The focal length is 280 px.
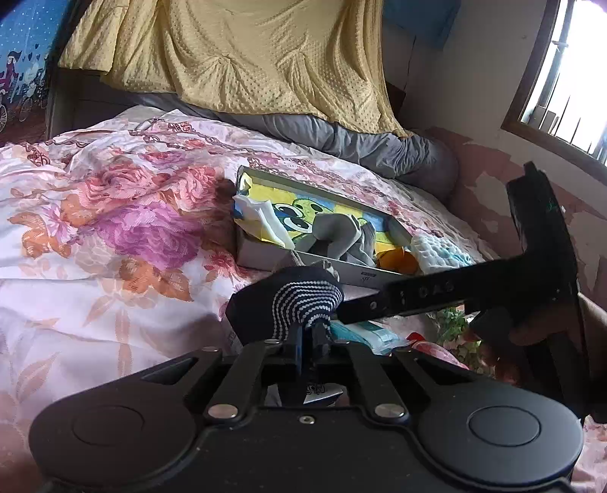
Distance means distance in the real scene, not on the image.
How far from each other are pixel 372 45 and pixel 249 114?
886mm

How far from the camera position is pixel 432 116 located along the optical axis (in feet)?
4.918

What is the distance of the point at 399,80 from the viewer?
160.9cm

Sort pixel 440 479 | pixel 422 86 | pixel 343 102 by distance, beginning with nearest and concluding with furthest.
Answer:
pixel 440 479 < pixel 343 102 < pixel 422 86

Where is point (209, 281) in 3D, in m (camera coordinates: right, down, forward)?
(-0.093, 0.017, 0.259)

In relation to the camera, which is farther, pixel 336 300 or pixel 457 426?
pixel 336 300

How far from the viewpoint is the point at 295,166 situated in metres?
0.727

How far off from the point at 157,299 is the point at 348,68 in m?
1.322

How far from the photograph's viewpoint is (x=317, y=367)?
9.9cm

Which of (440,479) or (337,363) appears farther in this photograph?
(337,363)

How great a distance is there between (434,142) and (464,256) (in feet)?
3.705

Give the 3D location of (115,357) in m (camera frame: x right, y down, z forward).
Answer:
(-0.110, 0.054, 0.130)

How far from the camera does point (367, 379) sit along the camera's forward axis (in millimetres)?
75

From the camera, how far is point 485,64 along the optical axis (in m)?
1.107

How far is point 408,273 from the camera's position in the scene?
40.4cm

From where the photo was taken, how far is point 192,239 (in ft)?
0.993

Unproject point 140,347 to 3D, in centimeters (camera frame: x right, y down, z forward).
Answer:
(-10.6, 5.4, 15.3)

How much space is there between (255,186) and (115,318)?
39.3 centimetres

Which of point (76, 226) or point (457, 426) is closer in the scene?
point (457, 426)

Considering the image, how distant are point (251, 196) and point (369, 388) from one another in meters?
0.439

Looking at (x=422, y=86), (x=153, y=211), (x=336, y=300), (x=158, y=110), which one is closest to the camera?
(x=336, y=300)

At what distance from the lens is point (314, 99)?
103.0cm

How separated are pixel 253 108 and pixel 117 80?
58.5 centimetres
